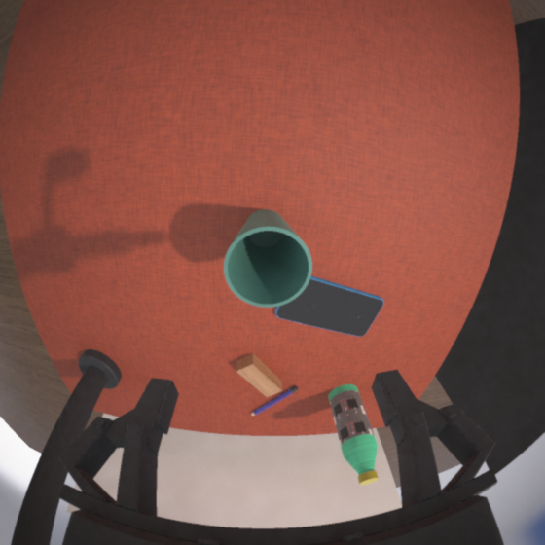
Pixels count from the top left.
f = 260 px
Would the cup near (268,262) be more than 0.59 m from the camera in this shot? Yes or no?
no
Would the bottle near (354,431) be more than 0.2 m from the camera in this shot? Yes or no?
yes
Would the block near (259,375) be more than 0.9 m from the camera in this shot? Yes or no?
no
Would the pencil near (275,400) be more than 0.9 m from the camera in this shot? Yes or no?
no
Would point (295,463) be more than 0.4 m from the camera in this shot? Yes or no?
yes
Would the phone near (333,308) be more than 0.2 m from the camera in this shot? Yes or no?
yes
Which one's further back, point (131,170) or point (334,375)?
point (334,375)
Find the distance between the cup near (268,262) and the bottle near (354,431). (Unit: meters) Round it. Number only.
0.30
